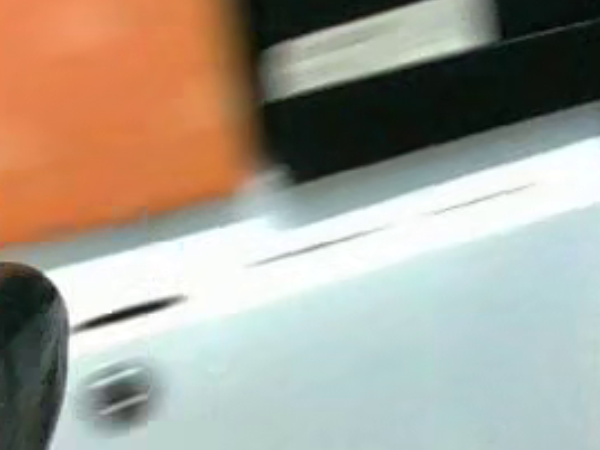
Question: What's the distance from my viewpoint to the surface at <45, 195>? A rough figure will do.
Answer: 28 cm

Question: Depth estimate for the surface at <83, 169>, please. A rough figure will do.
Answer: 28 cm

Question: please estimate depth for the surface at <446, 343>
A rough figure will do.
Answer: 33 cm

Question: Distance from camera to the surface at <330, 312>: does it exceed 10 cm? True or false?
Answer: True

